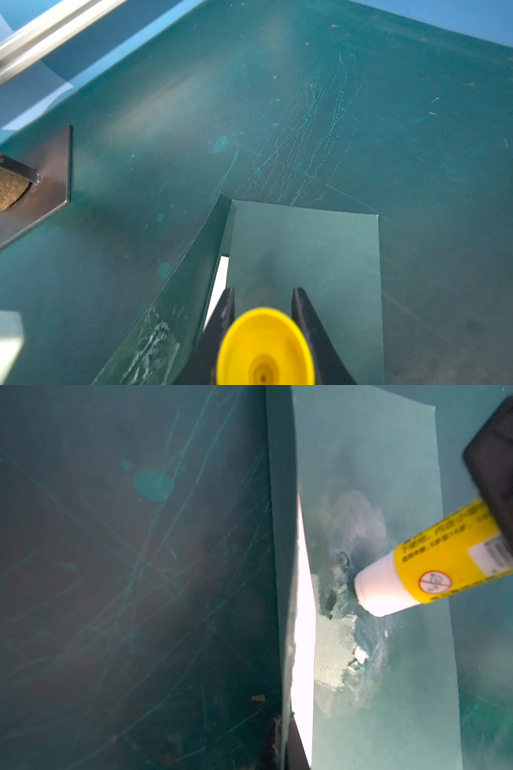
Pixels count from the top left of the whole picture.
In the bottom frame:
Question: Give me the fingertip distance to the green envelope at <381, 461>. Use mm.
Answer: 128 millimeters

